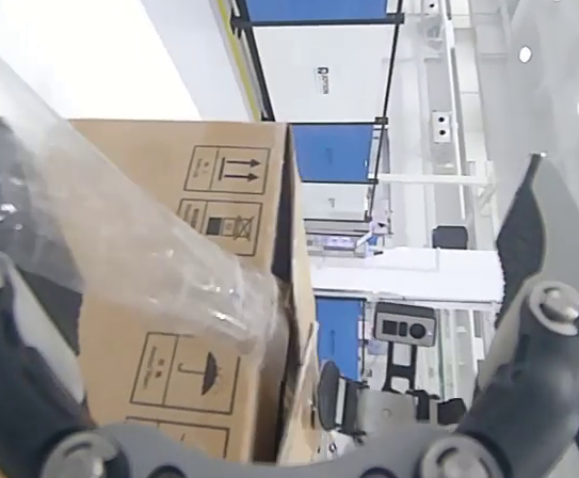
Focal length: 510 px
As seen in the photo, which lies farther from the camera: pixel (454, 172) or pixel (226, 192)?
Answer: pixel (454, 172)
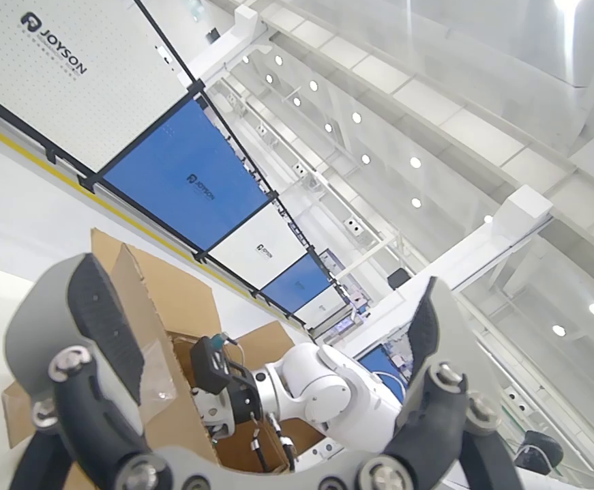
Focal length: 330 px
As seen in the photo, which lies farther from the camera: pixel (586, 402) or pixel (255, 256)?
Answer: pixel (586, 402)
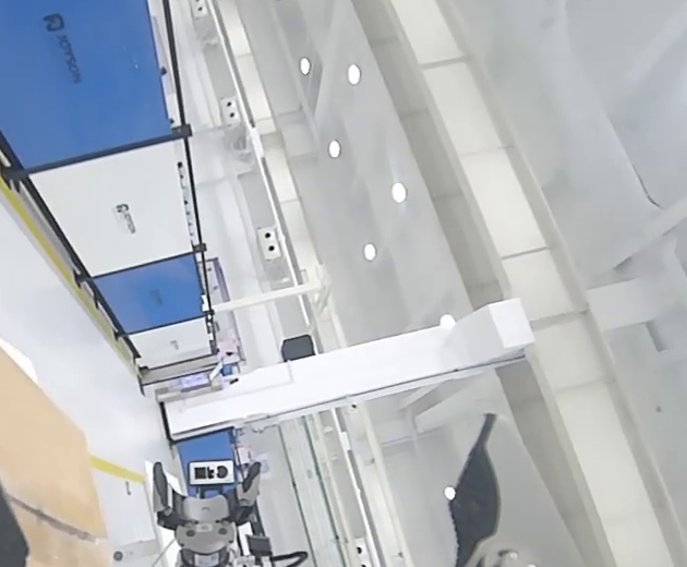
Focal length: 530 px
As seen in the photo, which lies farther from the camera: pixel (493, 38) or pixel (146, 14)?
Answer: pixel (493, 38)
